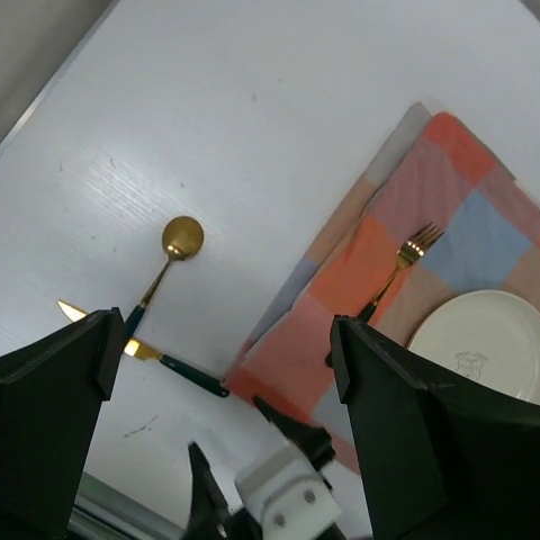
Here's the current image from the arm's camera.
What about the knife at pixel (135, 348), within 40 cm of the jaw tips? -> yes
